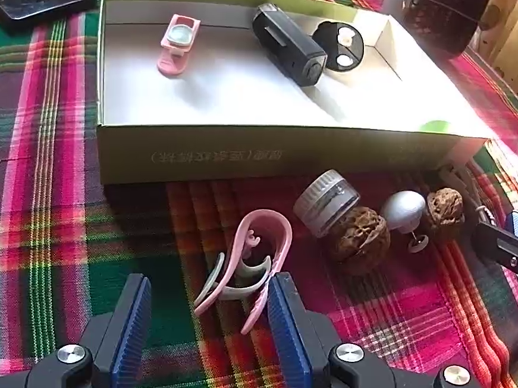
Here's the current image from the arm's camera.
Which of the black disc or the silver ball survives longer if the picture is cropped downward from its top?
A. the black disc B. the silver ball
B
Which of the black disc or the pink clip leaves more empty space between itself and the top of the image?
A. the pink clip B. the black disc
A
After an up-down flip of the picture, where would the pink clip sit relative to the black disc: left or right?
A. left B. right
A
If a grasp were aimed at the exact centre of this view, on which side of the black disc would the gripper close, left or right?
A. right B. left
B
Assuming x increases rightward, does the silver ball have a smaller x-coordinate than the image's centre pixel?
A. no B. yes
A
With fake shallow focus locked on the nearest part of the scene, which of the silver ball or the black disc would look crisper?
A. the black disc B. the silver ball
B
